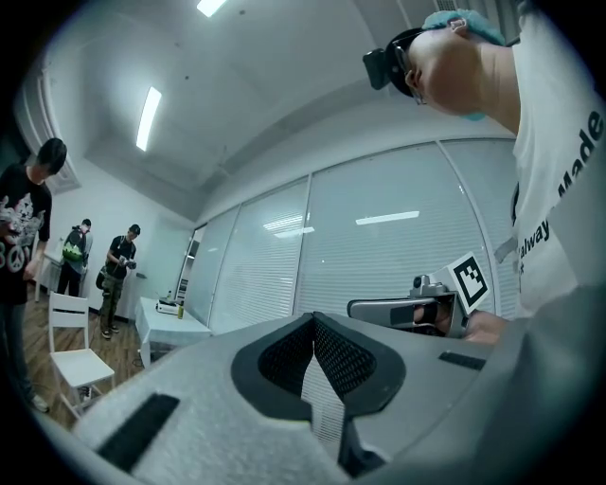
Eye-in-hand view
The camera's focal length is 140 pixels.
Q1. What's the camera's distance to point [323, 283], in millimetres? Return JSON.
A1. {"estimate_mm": 778}

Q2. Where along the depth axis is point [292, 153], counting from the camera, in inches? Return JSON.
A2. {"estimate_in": 60.6}

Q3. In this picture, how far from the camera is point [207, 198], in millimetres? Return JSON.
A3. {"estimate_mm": 2991}

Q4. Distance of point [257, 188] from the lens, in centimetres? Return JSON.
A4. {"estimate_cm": 163.5}

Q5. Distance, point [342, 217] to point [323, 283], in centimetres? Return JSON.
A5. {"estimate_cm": 42.6}

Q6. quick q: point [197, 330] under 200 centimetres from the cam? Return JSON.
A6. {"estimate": true}

